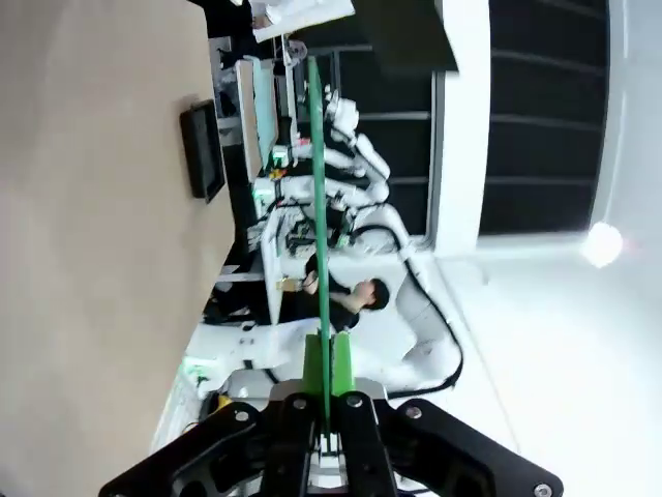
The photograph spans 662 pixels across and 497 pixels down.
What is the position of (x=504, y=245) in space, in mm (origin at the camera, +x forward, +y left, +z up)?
(5478, -2736, 132)

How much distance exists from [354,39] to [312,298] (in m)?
3.49

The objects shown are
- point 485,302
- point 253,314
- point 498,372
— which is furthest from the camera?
point 485,302

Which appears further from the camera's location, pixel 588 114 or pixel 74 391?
pixel 588 114

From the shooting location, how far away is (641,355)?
316.1 cm

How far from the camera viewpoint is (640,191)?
13.043ft

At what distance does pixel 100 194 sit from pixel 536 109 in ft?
18.29

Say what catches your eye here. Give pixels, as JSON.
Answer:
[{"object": "PCB", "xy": [318, 207]}]

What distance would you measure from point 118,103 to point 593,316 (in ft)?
16.73

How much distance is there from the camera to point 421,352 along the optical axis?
923 mm

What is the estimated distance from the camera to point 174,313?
56.8cm

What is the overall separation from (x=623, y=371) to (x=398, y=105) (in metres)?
4.28

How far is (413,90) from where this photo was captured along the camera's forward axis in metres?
4.53

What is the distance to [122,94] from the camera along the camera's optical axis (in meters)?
0.40

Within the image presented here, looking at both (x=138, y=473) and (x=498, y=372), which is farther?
(x=498, y=372)

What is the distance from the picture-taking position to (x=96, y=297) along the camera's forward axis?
354mm

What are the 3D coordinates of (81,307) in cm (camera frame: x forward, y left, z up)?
(32.3, 25.6, -5.4)

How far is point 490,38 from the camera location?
4.03m
